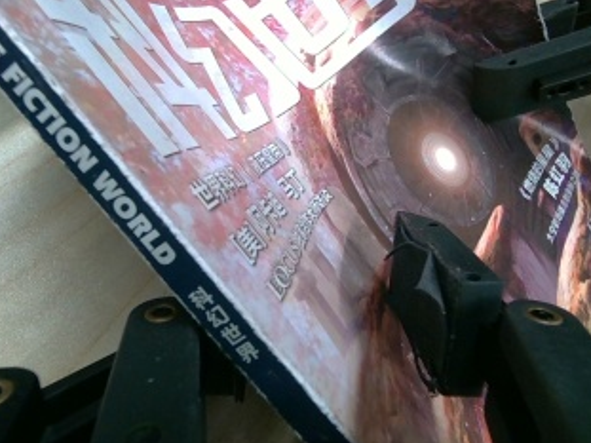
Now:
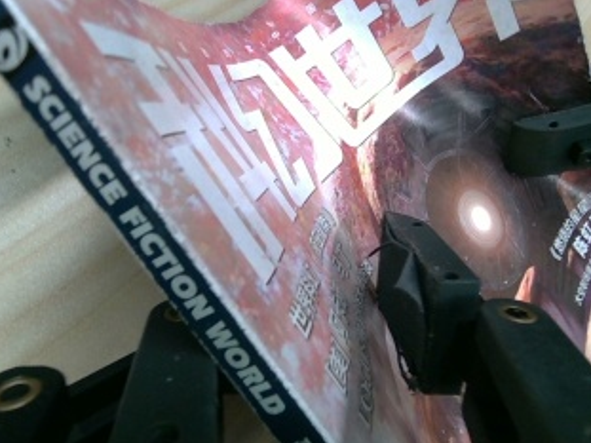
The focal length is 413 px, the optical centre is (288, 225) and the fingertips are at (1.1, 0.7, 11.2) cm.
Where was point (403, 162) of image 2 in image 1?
[363, 105]
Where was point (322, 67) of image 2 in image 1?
[277, 15]
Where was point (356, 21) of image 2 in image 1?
out of view
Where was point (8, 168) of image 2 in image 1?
out of view
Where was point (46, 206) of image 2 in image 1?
out of view
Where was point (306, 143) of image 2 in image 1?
[261, 82]
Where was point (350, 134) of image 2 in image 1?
[308, 77]
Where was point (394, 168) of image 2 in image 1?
[353, 109]
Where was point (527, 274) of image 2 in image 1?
[495, 212]
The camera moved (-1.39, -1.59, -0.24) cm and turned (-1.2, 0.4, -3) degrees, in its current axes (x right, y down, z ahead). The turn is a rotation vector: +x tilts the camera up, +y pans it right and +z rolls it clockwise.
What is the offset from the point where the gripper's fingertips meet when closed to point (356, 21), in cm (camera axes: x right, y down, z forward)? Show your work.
In image 1: out of view, so can't triangulate
Estimated depth ≈ 14.1 cm
Right of the camera = (x - centre x) · depth / focal length = (356 - 288) · 14.1 / 413 = 2.3 cm
Down from the camera = (y - centre y) · depth / focal length = (21 - 225) · 14.1 / 413 = -7.0 cm
From the fingertips = (right, down, depth) - fingertips = (2.3, -7.0, 14.1) - (1.1, 0.7, 11.2) = (1.2, -7.7, 2.9) cm
If I closed now, would that point be between the fingertips? no
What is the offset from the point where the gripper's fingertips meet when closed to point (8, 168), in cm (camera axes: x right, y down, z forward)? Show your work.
In image 1: out of view, so can't triangulate
Estimated depth ≈ 9.9 cm
Right of the camera = (x - centre x) · depth / focal length = (8 - 288) · 9.9 / 413 = -6.7 cm
Down from the camera = (y - centre y) · depth / focal length = (168 - 225) · 9.9 / 413 = -1.4 cm
From the fingertips = (right, down, depth) - fingertips = (-6.7, -1.4, 9.9) - (1.1, 0.7, 11.2) = (-7.8, -2.1, -1.3) cm
If I closed now, would that point be between the fingertips? no
